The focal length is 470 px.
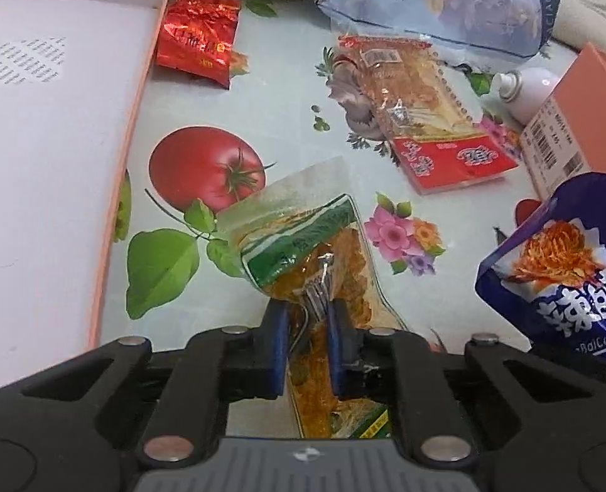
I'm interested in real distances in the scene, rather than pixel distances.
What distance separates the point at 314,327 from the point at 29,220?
0.16 metres

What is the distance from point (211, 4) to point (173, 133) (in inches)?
5.32

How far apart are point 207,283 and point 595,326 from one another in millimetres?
176

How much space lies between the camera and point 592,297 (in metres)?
0.16

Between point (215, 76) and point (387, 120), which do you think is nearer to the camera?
point (215, 76)

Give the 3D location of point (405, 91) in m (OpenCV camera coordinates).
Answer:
(0.083, -0.123, 0.358)

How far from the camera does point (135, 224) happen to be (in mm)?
232

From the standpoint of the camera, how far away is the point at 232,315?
22.3 cm

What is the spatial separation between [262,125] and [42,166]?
5.61 inches

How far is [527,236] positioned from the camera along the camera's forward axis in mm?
181

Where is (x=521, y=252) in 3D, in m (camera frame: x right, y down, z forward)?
(0.089, 0.004, 0.177)

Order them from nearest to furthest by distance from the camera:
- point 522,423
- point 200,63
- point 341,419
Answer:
point 522,423, point 341,419, point 200,63

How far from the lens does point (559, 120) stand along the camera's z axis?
33.5 cm

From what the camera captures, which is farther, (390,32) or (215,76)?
(390,32)

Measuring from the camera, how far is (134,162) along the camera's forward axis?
0.25 m

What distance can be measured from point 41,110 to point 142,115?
0.07 metres

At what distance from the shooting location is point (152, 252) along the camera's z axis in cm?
22.7

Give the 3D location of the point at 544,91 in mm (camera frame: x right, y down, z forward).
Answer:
(217, -134, 365)

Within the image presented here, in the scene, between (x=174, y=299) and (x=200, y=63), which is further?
(x=200, y=63)

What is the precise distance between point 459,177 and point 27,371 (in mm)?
298

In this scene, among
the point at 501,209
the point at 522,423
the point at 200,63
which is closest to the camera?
the point at 522,423

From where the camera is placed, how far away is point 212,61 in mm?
311

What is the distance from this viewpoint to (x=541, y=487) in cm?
5.1
